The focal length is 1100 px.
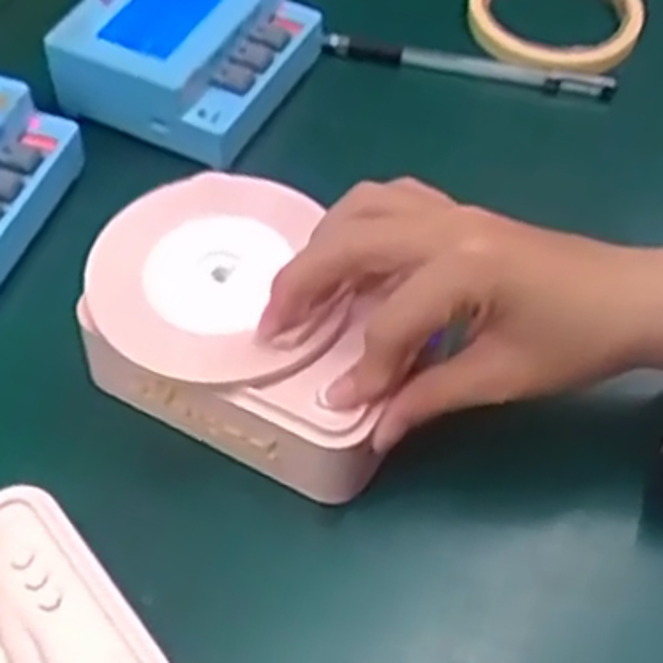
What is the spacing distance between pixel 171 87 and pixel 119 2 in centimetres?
7.2

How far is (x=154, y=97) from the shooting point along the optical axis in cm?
50.2

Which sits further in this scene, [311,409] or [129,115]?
[129,115]

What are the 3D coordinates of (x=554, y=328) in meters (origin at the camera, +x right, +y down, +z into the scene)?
(0.076, -0.001, 0.375)

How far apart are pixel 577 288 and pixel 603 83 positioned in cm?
22.0

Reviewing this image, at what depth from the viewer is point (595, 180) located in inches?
23.41

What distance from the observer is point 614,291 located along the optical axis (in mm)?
379

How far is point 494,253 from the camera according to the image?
1.204 feet

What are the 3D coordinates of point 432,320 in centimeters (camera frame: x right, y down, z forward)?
(3.4, -0.4, 36.8)

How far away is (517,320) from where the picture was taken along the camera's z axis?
0.374m

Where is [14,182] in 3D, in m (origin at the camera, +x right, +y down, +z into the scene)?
(-0.138, -0.065, 0.474)

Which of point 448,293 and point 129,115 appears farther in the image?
point 129,115

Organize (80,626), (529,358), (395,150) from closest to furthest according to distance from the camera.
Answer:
1. (80,626)
2. (529,358)
3. (395,150)

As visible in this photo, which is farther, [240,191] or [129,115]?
[129,115]

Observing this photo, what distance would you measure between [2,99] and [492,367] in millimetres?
255

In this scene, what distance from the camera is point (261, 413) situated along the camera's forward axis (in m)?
0.394

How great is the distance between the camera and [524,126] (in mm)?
572

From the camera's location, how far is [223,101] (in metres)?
0.506

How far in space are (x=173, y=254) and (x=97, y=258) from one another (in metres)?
0.029

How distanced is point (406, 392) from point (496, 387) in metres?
0.032

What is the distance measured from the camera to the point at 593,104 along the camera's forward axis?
1.837 ft

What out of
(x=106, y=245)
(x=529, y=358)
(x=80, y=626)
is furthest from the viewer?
(x=106, y=245)
